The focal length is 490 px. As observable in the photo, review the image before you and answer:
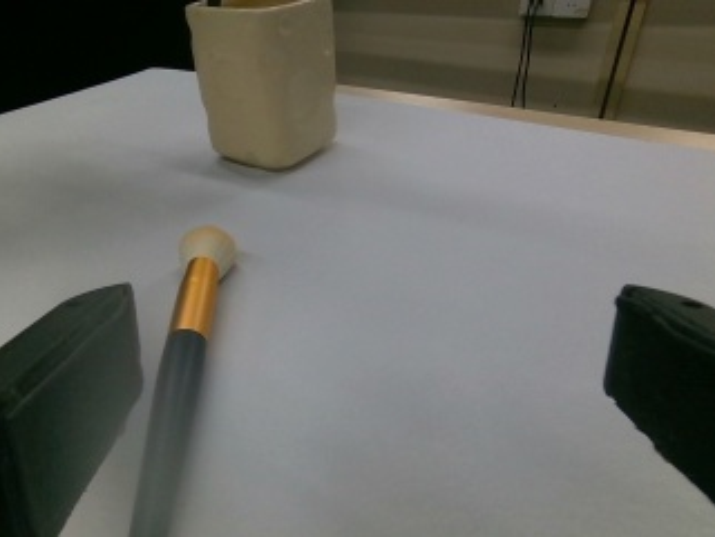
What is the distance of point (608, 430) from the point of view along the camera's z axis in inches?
6.85

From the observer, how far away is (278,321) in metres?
0.222

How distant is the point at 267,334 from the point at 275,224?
9.8cm

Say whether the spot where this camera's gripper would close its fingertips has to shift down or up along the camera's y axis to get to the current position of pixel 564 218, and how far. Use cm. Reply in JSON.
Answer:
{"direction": "up", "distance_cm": 3.8}

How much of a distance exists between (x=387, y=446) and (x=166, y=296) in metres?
0.136

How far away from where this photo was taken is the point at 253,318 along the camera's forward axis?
22.4cm

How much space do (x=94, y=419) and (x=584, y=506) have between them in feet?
0.473

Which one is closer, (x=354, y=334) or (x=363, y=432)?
(x=363, y=432)

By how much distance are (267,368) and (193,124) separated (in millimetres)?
330

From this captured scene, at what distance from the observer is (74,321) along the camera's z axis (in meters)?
0.072

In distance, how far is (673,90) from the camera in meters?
1.282

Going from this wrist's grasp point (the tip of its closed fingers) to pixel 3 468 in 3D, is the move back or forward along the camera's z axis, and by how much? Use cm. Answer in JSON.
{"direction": "back", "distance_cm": 5.9}

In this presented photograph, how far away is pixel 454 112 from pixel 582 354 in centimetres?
30.0

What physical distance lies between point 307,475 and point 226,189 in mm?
229

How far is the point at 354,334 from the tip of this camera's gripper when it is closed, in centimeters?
10.4

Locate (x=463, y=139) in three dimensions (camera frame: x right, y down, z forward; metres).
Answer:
(0.085, -0.103, 0.396)

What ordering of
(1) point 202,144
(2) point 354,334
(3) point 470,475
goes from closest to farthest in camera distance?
(3) point 470,475 < (2) point 354,334 < (1) point 202,144

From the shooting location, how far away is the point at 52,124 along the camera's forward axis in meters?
0.466

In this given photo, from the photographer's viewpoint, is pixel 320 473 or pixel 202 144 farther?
pixel 202 144

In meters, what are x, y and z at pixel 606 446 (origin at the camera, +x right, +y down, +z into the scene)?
(0.084, 0.060, 0.169)

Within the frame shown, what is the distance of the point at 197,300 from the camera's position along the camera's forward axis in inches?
8.19

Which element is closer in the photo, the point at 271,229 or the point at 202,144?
the point at 271,229

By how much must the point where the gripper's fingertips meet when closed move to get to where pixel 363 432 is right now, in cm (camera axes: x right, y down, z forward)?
(0.0, 5.0, 6.1)

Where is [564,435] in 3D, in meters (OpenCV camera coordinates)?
(0.072, 0.058, 0.173)

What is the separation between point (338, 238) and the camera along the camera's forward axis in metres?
0.280

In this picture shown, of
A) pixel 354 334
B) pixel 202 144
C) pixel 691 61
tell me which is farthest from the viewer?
pixel 691 61

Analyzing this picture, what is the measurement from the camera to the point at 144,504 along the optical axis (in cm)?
14.2
